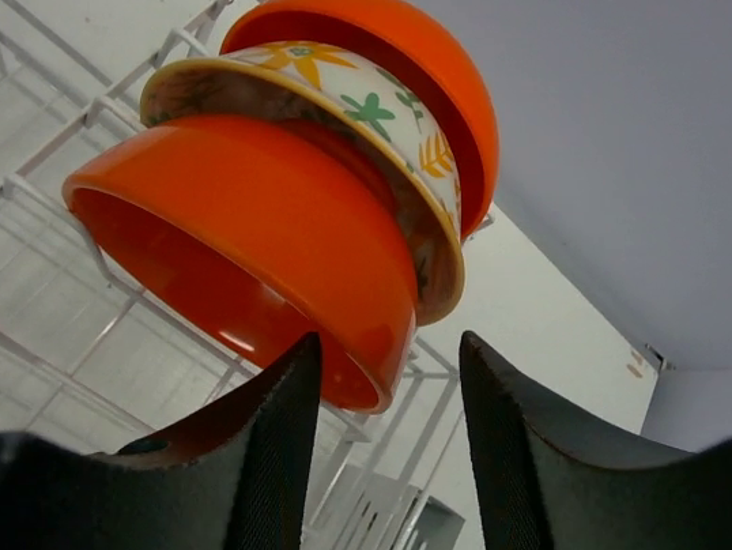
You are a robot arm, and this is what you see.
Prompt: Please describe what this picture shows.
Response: Two orange bowls and a flower-patterned bowl rest on their sides in a white wire rack, with two dark gripper fingers in the foreground.

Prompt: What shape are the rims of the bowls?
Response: Round

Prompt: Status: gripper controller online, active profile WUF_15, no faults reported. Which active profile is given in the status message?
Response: The active profile is WUF_15.

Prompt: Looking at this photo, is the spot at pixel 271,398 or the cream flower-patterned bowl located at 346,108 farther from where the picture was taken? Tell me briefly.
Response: That would be the cream flower-patterned bowl located at 346,108.

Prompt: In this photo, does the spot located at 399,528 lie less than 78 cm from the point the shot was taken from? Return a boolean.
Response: True

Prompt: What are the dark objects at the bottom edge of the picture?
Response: They are the fingers of a gripper.

